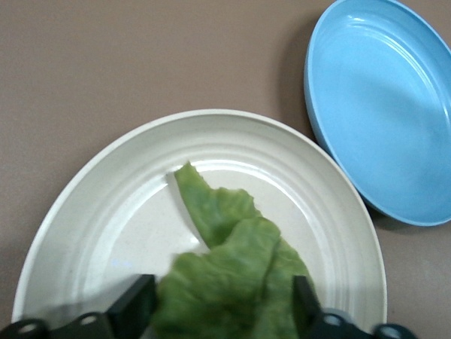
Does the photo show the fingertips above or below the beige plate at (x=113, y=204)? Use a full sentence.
In the photo, the fingertips are below the beige plate at (x=113, y=204).
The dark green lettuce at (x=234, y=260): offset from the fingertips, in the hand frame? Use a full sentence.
In gripper coordinates, the offset from the fingertips to the dark green lettuce at (x=234, y=260) is 0.6 centimeters to the right, 2.4 centimeters up and 1.1 centimeters back.
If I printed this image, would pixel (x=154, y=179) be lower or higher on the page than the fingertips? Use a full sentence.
In the image, pixel (x=154, y=179) appears higher than the fingertips.
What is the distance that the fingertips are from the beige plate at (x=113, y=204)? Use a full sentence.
The gap from the gripper tips to the beige plate at (x=113, y=204) is around 7.8 centimeters.
